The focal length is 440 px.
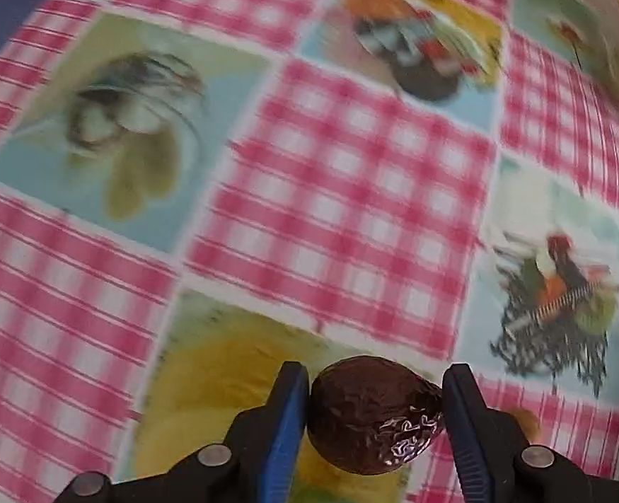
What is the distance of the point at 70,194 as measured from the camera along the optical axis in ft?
0.561

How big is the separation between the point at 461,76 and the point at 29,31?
0.849 ft

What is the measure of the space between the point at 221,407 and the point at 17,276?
0.104 metres

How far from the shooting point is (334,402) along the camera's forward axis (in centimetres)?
10.4

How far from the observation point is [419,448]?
0.352 ft

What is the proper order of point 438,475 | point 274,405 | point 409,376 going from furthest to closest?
point 438,475, point 409,376, point 274,405

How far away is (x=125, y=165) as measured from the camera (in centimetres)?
17.9

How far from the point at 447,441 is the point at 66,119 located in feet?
0.749

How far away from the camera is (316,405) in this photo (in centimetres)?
10.8

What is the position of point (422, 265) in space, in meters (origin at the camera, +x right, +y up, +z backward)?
(0.050, -0.006, -0.188)

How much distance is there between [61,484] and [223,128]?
16.9cm

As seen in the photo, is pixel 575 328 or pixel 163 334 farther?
pixel 575 328

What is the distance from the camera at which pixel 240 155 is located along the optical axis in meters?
0.190

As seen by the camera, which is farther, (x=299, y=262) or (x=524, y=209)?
(x=524, y=209)

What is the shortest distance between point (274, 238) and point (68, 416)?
113mm

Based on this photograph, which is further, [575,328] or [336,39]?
[336,39]

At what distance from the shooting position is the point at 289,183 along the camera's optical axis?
0.189 meters

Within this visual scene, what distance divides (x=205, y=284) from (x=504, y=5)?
296 mm

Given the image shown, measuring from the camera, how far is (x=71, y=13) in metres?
0.200

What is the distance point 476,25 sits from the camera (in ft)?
0.810

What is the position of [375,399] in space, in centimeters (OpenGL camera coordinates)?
(1.6, -3.7, -10.4)

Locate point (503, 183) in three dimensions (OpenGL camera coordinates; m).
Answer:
(0.100, 0.036, -0.208)

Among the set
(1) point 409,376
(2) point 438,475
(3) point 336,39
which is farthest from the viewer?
(3) point 336,39
